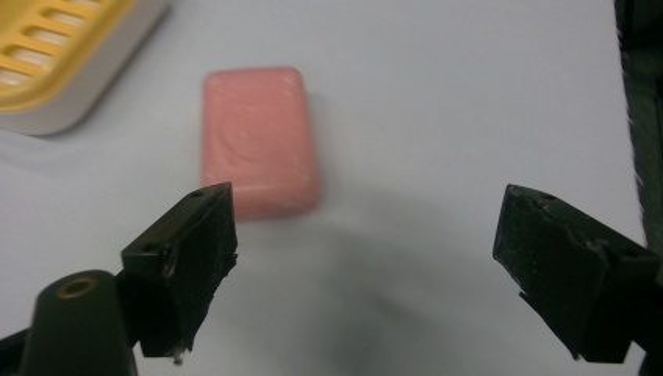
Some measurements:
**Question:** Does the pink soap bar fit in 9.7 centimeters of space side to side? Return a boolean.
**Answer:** True

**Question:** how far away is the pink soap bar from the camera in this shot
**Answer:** Looks like 15.3 centimeters.

